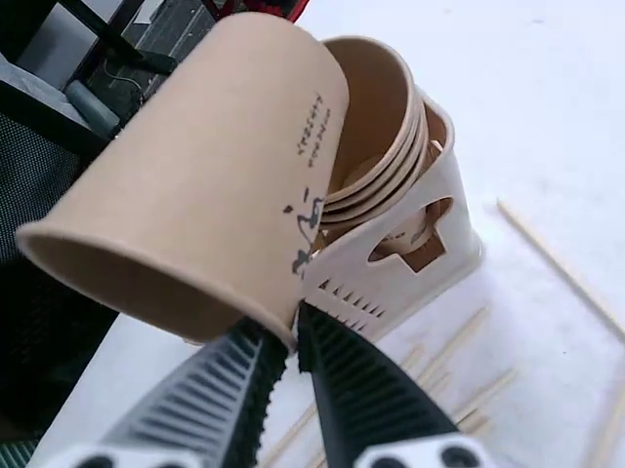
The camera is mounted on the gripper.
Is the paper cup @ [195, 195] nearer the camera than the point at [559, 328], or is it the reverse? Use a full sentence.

From the camera's viewpoint, the closer of the paper cup @ [195, 195] and the point at [559, 328] is the paper cup @ [195, 195].

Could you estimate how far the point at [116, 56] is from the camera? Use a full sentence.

From the lens, the point at [116, 56] is about 193.2 centimeters away.

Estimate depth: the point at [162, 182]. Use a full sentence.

From the viewpoint of this photo, the point at [162, 182] is 10.6 centimeters away.

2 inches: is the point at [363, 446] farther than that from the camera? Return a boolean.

true

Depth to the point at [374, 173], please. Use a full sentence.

The distance between the lens and the point at [374, 173] is 16.1 centimeters.

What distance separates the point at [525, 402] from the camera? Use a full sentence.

From where the picture was taken, the point at [525, 402] is about 27.3 centimeters away.

